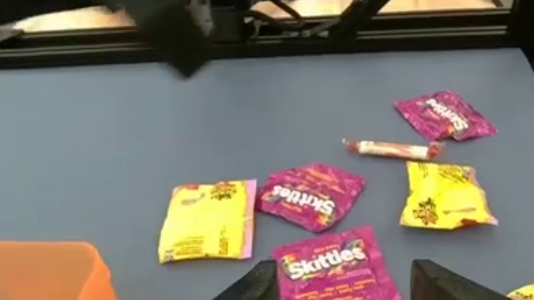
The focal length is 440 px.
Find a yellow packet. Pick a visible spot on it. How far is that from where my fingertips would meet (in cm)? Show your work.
Where the fingertips would meet: at (343, 287), depth ≈ 11.0 cm
Yellow packet: at (207, 231), depth ≈ 35.5 cm
Forward = object depth - fingertip depth = 35.5 - 11.0 = 24.5 cm
Right of the fingertips ≈ -8.6 cm
Down from the fingertips ≈ -0.2 cm
Distance = sqrt(forward^2 + right^2 + down^2) = sqrt(24.5^2 + (-8.6)^2 + (-0.2)^2) = 26.0 cm
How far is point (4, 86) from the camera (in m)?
0.57
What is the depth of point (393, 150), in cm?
41.0
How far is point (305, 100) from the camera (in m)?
0.49
